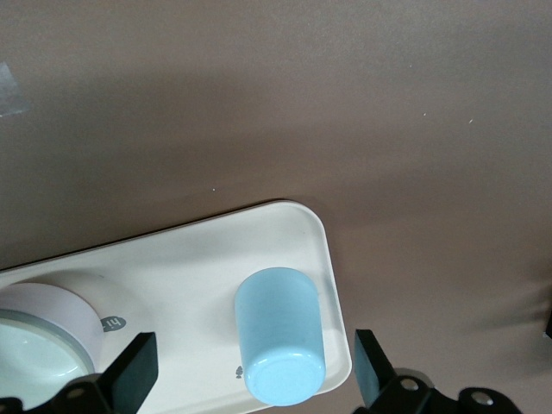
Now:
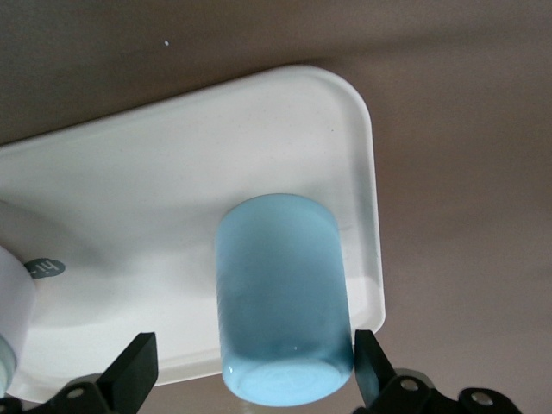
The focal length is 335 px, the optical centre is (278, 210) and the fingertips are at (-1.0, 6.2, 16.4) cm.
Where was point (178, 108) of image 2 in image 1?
[214, 222]
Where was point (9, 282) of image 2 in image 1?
[96, 330]
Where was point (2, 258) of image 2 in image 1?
[92, 313]
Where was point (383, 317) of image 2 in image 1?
[350, 367]
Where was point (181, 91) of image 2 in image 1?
[217, 213]
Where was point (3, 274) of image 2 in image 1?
[93, 324]
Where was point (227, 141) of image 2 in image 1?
[242, 239]
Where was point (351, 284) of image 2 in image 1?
[325, 335]
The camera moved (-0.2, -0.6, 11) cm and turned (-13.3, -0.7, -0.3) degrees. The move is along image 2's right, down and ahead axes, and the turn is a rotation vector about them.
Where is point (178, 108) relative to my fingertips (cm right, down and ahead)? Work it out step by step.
Match in image 1: (214, 222)
Lens distortion: small
With the camera's turn undone = (214, 222) rotated by (13.3, 0.7, 0.3) degrees = (217, 143)
Disparity in x = 217 - 178 = 39 px
Pixels from centre = 217 - 278 = -61 px
Depth = (focal length · move right - pixels from centre · move ahead) / disparity = (335 · (-0.2) - (-61) · 11) / 39 = (-67 - (-671)) / 39 = 604 / 39 = 15.5 cm
Right of the camera = (x - centre x) · depth / focal length = (178 - 278) · 15.5 / 335 = -4.6 cm
Down from the camera = (y - centre y) · depth / focal length = (108 - 210) · 15.5 / 335 = -4.7 cm
From the fingertips = (right, down, depth) - fingertips = (-4.6, -4.7, 15.5) - (-1.0, 6.2, 16.4) = (-3.6, -10.9, -0.9) cm
Would the fingertips close on that exact spot? no
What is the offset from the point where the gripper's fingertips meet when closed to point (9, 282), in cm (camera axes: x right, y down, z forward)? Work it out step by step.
Match in image 1: (96, 330)
Lens distortion: small
With the camera's turn undone = (96, 330) rotated by (13.3, 0.7, 0.3) degrees = (110, 246)
Disparity in x = 110 - 9 = 101 px
Pixels from centre = 110 - 278 = -168 px
Depth = (focal length · move right - pixels from centre · move ahead) / disparity = (335 · (-0.2) - (-168) · 11) / 101 = (-67 - (-1848)) / 101 = 1781 / 101 = 17.6 cm
Right of the camera ≈ -14.3 cm
Down from the camera ≈ 3.8 cm
From the fingertips = (right, down, depth) - fingertips = (-14.3, 3.8, 17.6) - (-1.0, 6.2, 16.4) = (-13.3, -2.4, 1.2) cm
Would the fingertips close on that exact spot? no
